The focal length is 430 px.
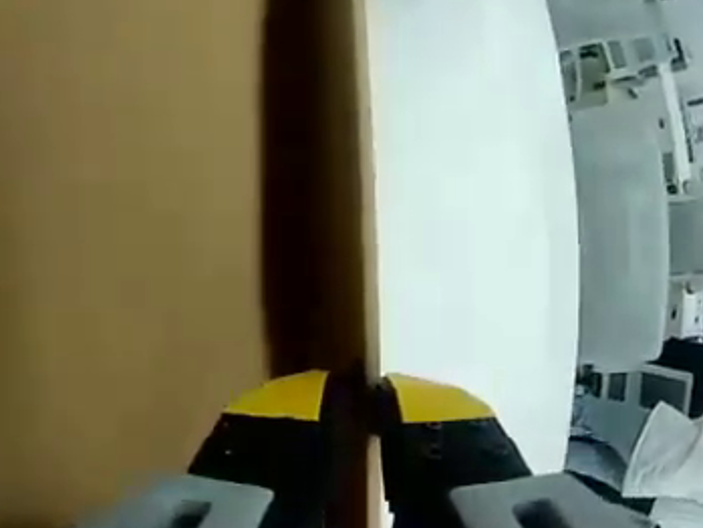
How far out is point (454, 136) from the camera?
424mm

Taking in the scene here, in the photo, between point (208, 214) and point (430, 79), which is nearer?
point (208, 214)

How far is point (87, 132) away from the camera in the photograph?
118 mm

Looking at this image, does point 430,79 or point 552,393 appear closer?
point 430,79

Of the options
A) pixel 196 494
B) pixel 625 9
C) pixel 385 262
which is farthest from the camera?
pixel 625 9

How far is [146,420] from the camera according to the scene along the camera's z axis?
129mm

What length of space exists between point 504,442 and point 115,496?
13.7 centimetres

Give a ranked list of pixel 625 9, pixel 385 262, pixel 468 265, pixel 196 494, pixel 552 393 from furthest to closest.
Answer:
pixel 625 9 → pixel 552 393 → pixel 468 265 → pixel 385 262 → pixel 196 494

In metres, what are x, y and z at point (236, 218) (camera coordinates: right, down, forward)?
(-0.038, -0.014, 0.137)

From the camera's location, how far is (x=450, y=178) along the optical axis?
0.418 metres

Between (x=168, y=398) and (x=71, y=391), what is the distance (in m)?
0.036

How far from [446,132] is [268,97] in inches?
12.34

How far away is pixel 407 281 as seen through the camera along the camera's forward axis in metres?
0.382

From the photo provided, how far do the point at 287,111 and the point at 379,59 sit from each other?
257mm

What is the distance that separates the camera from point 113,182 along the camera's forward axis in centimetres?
12.2

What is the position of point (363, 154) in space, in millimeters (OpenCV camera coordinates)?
(4, -31, 116)

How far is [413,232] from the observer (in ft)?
1.265

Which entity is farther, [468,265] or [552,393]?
[552,393]

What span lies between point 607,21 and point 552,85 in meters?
0.884

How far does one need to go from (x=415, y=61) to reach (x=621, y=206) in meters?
0.525

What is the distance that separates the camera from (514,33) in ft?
1.749

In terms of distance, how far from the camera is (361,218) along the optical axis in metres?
0.118

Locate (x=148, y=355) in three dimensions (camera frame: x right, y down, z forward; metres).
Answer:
(-0.066, 0.033, 0.128)
